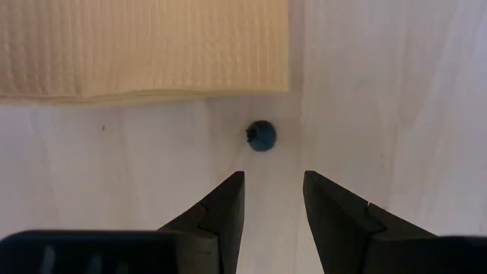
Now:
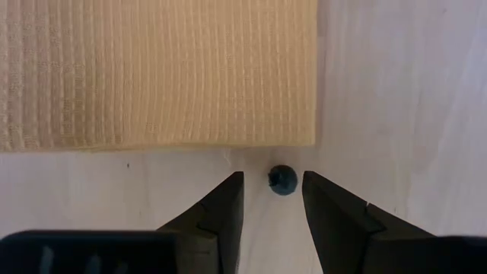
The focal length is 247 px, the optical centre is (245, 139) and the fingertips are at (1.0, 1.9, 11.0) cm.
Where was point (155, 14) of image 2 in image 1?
out of view
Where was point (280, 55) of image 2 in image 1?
out of view
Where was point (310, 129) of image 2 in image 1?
[281, 71]
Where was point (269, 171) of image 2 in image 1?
[247, 127]
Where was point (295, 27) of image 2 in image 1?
out of view
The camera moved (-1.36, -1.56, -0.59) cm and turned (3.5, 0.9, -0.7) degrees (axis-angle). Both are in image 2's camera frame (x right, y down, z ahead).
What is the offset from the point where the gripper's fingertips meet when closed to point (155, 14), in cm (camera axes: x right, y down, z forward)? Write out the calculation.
Match in image 1: out of view, so can't triangulate
Estimated depth ≈ 10.1 cm
Right of the camera = (x - centre x) * depth / focal length = (155 - 245) * 10.1 / 247 = -3.7 cm
Down from the camera = (y - centre y) * depth / focal length = (14 - 139) * 10.1 / 247 = -5.1 cm
From the fingertips = (right, down, depth) - fingertips = (-3.7, -5.1, 10.1) - (1.0, 1.9, 11.0) = (-4.7, -7.0, -0.9) cm
If I closed now, would that point be between the fingertips? no
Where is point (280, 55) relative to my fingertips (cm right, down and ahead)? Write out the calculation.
Match in image 1: out of view, so can't triangulate
Estimated depth ≈ 10.0 cm
Right of the camera = (x - centre x) * depth / focal length = (280 - 245) * 10.0 / 247 = 1.4 cm
Down from the camera = (y - centre y) * depth / focal length = (55 - 139) * 10.0 / 247 = -3.4 cm
From the fingertips = (right, down, depth) - fingertips = (1.4, -3.4, 10.0) - (1.0, 1.9, 11.0) = (0.4, -5.3, -1.0) cm
If I closed now, would that point be between the fingertips? no
